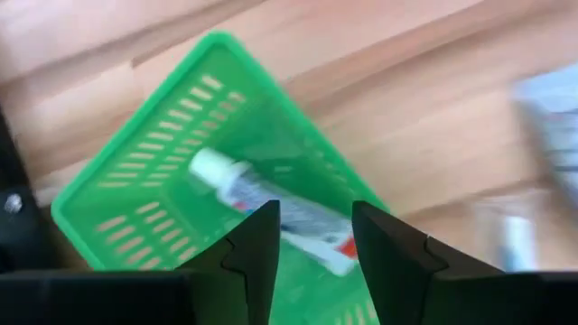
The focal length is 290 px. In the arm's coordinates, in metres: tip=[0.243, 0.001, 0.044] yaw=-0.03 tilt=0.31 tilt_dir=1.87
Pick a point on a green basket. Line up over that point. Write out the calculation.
Green basket: pixel (136, 181)
Spot straight below the gripper: (320, 193)
Gap right in the picture ~ -0.099 m
Gap up in the picture ~ 0.007 m
Picture right, in the arm's axes = (cos(yaw), sin(yaw)) = (cos(-0.03), sin(-0.03)) = (1.000, -0.030)
Picture up, in the arm's axes = (-sin(yaw), cos(yaw)) = (0.030, 1.000)
Move = gap right * picture right + gap up * picture up = -0.099 * (1.000, -0.030) + 0.007 * (0.030, 1.000) = (-0.099, 0.010) m
New position = tip + move = (0.243, 0.001) + (-0.099, 0.010) = (0.144, 0.011) m
Distance to move = sqrt((-0.099)**2 + 0.010**2) = 0.100 m
Already lined up (within 0.02 m)? 0.100 >= 0.02, so no
